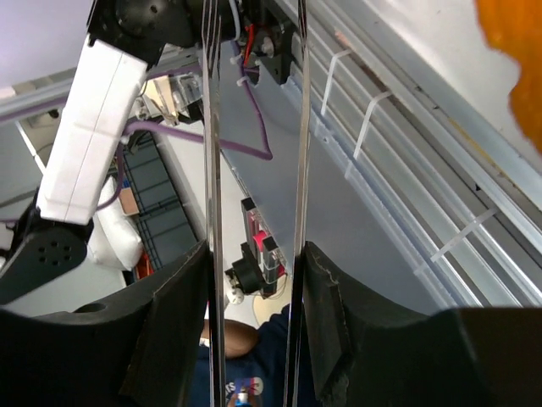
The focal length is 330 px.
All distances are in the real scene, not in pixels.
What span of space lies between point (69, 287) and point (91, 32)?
2629mm

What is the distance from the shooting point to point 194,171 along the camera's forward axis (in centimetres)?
259.2

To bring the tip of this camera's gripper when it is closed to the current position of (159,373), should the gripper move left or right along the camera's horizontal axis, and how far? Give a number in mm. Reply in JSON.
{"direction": "left", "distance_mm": 20}

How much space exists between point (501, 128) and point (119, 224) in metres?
2.48

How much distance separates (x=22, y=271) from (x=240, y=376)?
0.68m

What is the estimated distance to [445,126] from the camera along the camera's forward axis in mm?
195

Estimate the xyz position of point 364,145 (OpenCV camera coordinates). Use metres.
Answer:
(0.074, -0.050, 0.262)

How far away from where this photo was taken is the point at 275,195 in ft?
1.86

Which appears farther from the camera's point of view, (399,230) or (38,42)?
(38,42)

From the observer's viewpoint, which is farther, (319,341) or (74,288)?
(74,288)

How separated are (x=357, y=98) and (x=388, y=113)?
0.104 feet

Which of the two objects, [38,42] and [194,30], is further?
[38,42]

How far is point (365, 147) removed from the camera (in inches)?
10.31

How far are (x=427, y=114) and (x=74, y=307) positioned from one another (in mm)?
2783

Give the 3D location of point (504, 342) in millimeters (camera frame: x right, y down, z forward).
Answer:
(23, 13, 32)

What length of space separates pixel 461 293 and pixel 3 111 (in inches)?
30.02

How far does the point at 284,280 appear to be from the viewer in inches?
37.76

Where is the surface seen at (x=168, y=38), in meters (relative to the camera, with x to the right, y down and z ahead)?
(-0.097, -0.160, 0.310)

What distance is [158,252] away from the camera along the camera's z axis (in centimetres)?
224.2

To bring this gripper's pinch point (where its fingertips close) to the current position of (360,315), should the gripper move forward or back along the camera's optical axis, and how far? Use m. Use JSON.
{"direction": "back", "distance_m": 0.082}

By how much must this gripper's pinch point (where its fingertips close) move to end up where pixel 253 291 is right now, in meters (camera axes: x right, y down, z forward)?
(-0.047, 0.232, 0.848)

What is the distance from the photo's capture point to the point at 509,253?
0.18 meters

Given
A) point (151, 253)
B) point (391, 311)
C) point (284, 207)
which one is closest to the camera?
point (391, 311)

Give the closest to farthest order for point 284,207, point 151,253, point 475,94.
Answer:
point 475,94, point 284,207, point 151,253

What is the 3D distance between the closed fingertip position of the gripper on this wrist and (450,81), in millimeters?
122

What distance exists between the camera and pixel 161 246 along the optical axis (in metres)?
2.26

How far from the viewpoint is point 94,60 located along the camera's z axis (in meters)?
0.30
